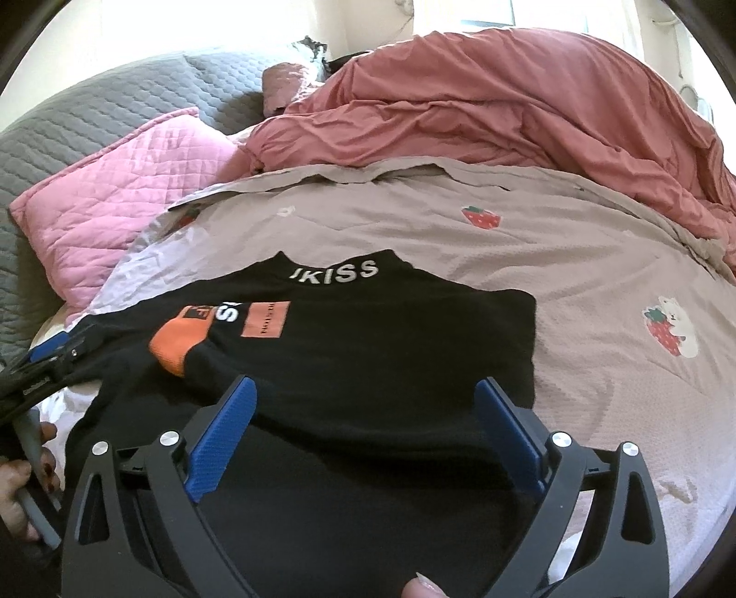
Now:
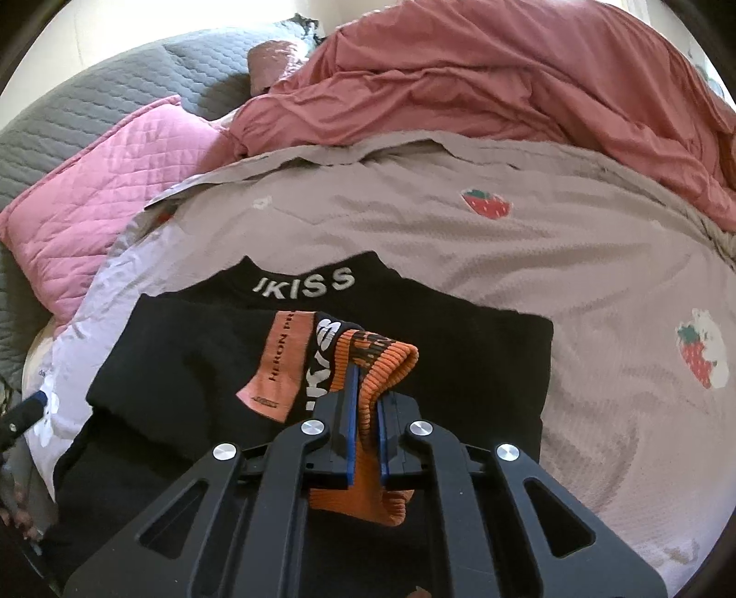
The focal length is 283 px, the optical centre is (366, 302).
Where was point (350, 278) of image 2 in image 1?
[374, 269]
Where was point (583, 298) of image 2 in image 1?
[559, 287]
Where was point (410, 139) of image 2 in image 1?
[417, 163]
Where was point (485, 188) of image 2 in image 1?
[480, 205]
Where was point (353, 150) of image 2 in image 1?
[366, 171]
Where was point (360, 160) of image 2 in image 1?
[372, 180]
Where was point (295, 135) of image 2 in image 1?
[313, 154]
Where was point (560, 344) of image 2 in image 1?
[542, 319]
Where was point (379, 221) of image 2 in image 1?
[393, 228]
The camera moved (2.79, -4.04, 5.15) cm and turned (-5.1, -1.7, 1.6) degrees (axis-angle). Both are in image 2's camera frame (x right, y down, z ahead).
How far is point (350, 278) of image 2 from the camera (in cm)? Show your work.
In image 1: (374, 269)
Lens distortion: small
Corrected for the turn = (374, 269) rotated by (5.1, 1.7, -1.6) degrees = (381, 243)
Disparity in y = 243 − 278 = -35 px
Pixels from centre = 243 − 302 = -59 px
Depth = (focal length × move down − pixels from centre × move ahead) / disparity = (283 × (-4.04) − (-59) × 5.15) / (-35) = (-1143.32 − (-303.85)) / (-35) = -839.47 / (-35) = 24.0 cm
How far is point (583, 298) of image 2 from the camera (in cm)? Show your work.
In image 1: (559, 287)
Lens distortion: too large to triangulate
Estimated depth ≈ 18.7 cm
